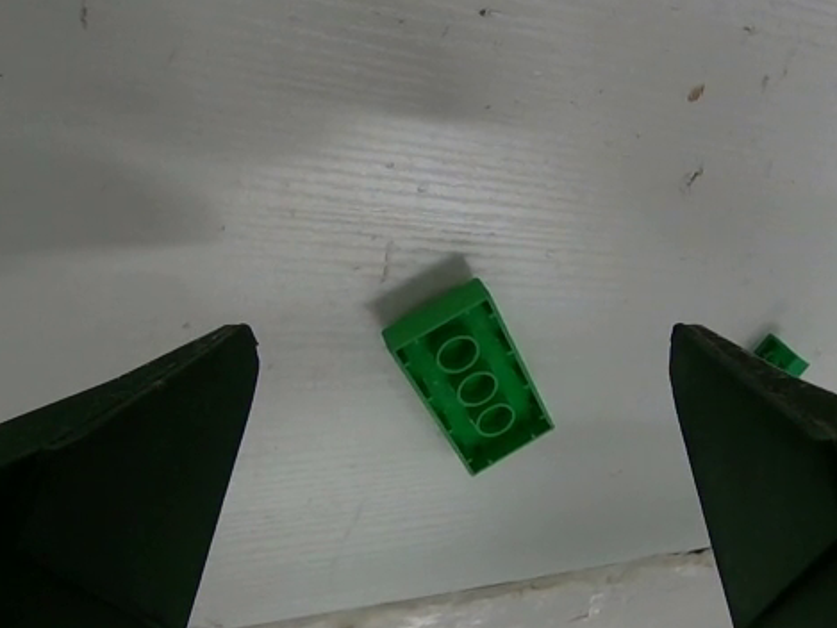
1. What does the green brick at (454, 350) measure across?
My estimate is 32 mm.
